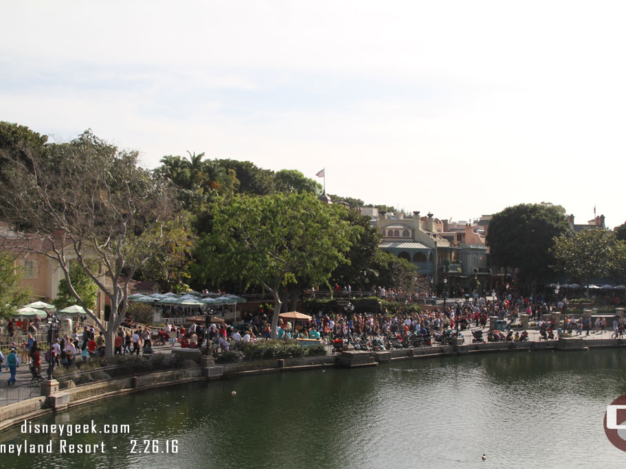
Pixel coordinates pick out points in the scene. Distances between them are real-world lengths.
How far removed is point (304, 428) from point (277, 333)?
12.6 m

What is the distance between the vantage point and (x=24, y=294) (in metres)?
31.0

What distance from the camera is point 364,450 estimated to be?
21077 millimetres

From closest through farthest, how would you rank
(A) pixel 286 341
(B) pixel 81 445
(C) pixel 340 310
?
(B) pixel 81 445 → (A) pixel 286 341 → (C) pixel 340 310

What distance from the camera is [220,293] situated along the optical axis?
43.9 metres

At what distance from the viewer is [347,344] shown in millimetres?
35482

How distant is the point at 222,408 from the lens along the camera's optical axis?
82.7ft

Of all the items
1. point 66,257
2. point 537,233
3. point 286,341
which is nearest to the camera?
point 286,341

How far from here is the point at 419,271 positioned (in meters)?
73.1

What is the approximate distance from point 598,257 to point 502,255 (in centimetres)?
1361

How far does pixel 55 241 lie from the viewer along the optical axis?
97.1 feet

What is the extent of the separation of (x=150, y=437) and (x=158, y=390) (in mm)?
6277

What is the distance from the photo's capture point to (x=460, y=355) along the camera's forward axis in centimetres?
4013

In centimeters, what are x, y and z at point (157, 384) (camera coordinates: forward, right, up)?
(2763, -673, -649)

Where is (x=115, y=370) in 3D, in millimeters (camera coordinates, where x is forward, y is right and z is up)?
(26381, -8118, -5602)

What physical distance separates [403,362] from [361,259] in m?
15.3

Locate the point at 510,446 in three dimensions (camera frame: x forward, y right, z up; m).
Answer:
(21.79, 6.75, -7.27)

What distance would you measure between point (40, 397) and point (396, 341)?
2169 centimetres

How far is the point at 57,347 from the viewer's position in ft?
84.5

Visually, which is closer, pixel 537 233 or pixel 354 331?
pixel 354 331

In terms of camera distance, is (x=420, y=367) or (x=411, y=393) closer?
(x=411, y=393)

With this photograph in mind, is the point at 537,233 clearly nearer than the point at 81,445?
No

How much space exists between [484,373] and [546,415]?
885cm
